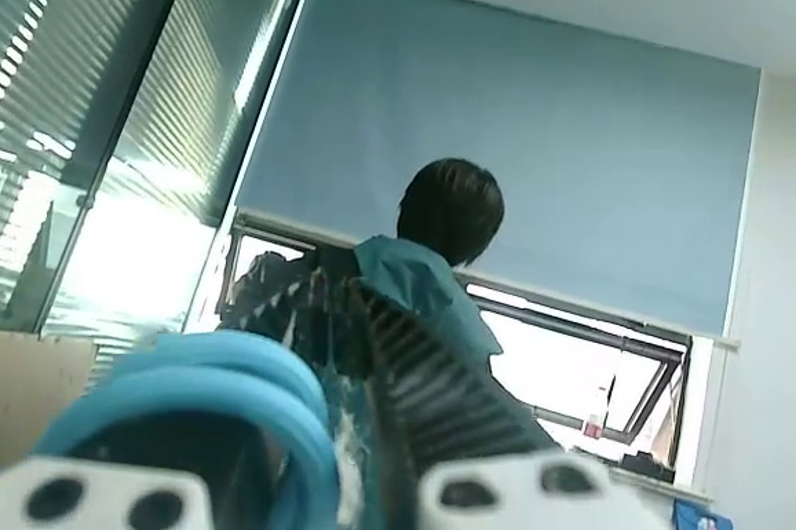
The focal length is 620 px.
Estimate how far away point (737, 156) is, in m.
2.12
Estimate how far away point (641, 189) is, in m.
2.11
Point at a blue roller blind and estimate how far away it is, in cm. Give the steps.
Location: (506, 143)
Edge pixels: (275, 95), (741, 203)
Span in pixels = sqrt((741 - 275)^2 + (203 - 95)^2) = 478 px
Actual span: about 165.2 cm
Depth = focal length * actual span / span in pixels = 620 * 165.2 / 478 = 214.3 cm
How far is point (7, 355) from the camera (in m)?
1.18
